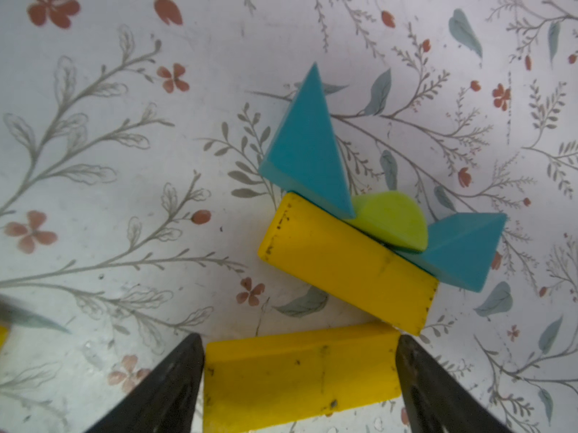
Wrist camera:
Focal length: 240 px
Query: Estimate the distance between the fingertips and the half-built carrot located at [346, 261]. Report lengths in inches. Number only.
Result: 1.6
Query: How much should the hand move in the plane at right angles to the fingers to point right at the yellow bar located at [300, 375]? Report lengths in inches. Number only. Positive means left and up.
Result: +0.0, -0.6
